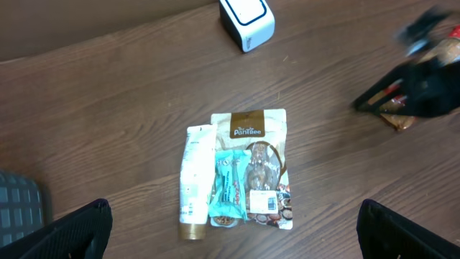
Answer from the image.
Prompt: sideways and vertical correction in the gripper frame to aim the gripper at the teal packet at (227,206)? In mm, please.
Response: 6 mm to the left and 232 mm down

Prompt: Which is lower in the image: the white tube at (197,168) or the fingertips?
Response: the fingertips

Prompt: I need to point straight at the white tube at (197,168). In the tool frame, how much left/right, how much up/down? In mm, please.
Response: 64 mm to the left and 190 mm down

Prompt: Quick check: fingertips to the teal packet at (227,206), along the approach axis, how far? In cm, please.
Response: 24.4 cm

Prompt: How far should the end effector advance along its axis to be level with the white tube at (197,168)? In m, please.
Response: 0.297 m

